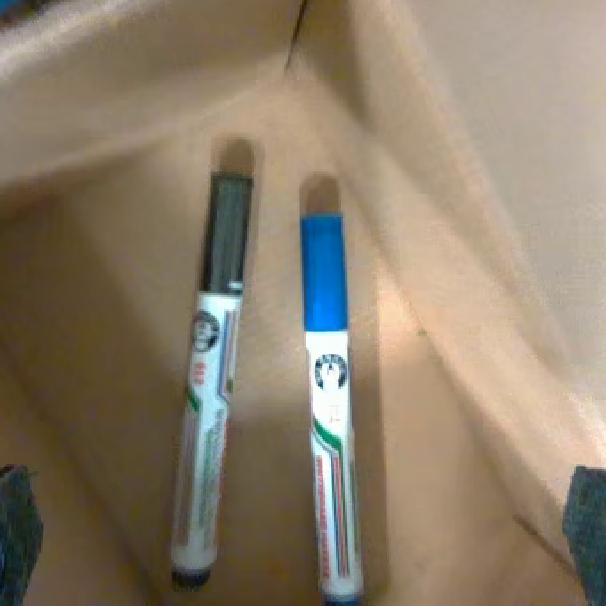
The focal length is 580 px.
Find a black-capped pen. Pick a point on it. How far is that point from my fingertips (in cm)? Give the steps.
Where the fingertips would meet: pixel (306, 495), depth ≈ 9.5 cm
Black-capped pen: pixel (210, 384), depth ≈ 19.1 cm
Forward = object depth - fingertip depth = 19.1 - 9.5 = 9.6 cm
Right of the fingertips ≈ -3.2 cm
Down from the fingertips ≈ -0.1 cm
Straight-line distance = √(forward² + right² + down²) = √(9.6² + (-3.2)² + (-0.1)²) = 10.1 cm
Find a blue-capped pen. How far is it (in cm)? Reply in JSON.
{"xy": [331, 413], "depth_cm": 19.5}
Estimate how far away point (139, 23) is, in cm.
10.4
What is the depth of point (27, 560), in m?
0.092
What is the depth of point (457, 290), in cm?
15.3
